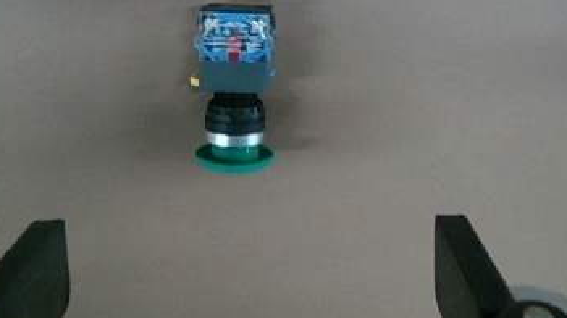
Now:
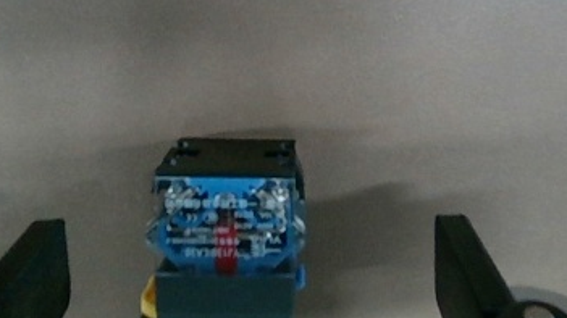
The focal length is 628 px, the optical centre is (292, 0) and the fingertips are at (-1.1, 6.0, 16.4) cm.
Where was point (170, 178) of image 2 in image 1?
[206, 12]
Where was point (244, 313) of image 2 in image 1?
[242, 81]
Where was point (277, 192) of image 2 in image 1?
[260, 22]
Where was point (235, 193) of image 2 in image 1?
[239, 20]
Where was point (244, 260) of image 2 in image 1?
[243, 54]
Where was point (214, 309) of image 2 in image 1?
[227, 78]
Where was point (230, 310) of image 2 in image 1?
[235, 79]
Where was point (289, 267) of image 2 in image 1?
[265, 59]
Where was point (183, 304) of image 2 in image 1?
[212, 76]
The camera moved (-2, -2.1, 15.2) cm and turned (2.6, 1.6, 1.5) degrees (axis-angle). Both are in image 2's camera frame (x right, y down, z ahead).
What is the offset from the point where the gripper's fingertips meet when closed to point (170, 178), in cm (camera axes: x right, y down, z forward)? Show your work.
Match in image 1: (206, 12)
Lens distortion: small
With the camera's turn undone = (206, 12) rotated by (-2.6, -1.6, -1.5) degrees = (189, 43)
Parallax in y = 43 − 178 = -135 px
Pixels from centre = 43 − 0 = 43 px
Depth = (focal length × move down − pixels from centre × move ahead) / parallax = (628 × (-2.1) − 43 × 15.2) / (-135) = (-1318.8 − 653.6) / (-135) = -1972.4 / (-135) = 14.6 cm
Right of the camera = (x − centre x) × depth / focal length = (170 − 292) × 14.6 / 628 = -2.8 cm
Down from the camera = (y − centre y) × depth / focal length = (178 − 0) × 14.6 / 628 = 4.1 cm
Offset = (right, down, depth) − fingertips = (-2.8, 4.1, 14.6) − (-1.1, 6.0, 16.4) = (-1.7, -1.9, -1.8) cm
Would closing now pinch that exact spot? no
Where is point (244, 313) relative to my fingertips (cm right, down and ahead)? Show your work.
Match in image 1: (242, 81)
Lens distortion: small
With the camera's turn undone = (242, 81) rotated by (-2.6, -1.6, -1.5) degrees = (226, 112)
Parallax in y = 112 − 313 = -201 px
Pixels from centre = 112 − 0 = 112 px
Depth = (focal length × move down − pixels from centre × move ahead) / parallax = (628 × (-2.1) − 112 × 15.2) / (-201) = (-1318.8 − 1702.4) / (-201) = -3021.2 / (-201) = 15.0 cm
Right of the camera = (x − centre x) × depth / focal length = (244 − 292) × 15.0 / 628 = -1.1 cm
Down from the camera = (y − centre y) × depth / focal length = (313 − 0) × 15.0 / 628 = 7.5 cm
Offset = (right, down, depth) − fingertips = (-1.1, 7.5, 15.0) − (-1.1, 6.0, 16.4) = (0.0, 1.5, -1.4) cm
Would closing now pinch that exact spot? maybe
